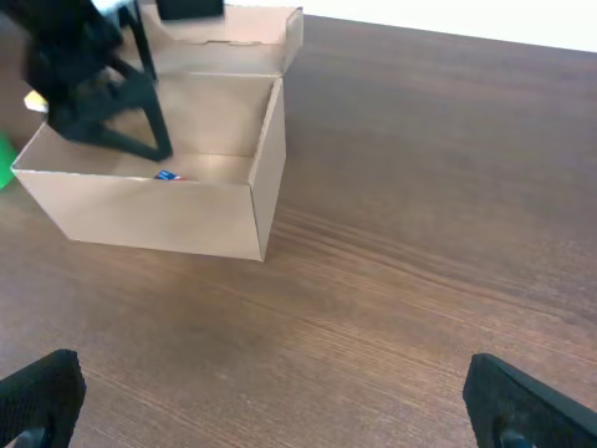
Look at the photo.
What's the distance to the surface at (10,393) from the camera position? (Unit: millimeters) Approx. 68 mm
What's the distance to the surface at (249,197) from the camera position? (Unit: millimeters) Approx. 288 mm
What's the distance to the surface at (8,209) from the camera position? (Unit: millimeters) Approx. 401 mm
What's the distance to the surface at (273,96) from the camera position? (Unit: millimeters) Approx. 342 mm
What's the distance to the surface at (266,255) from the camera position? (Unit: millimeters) Approx. 364 mm
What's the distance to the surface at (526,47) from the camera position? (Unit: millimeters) Approx. 563 mm
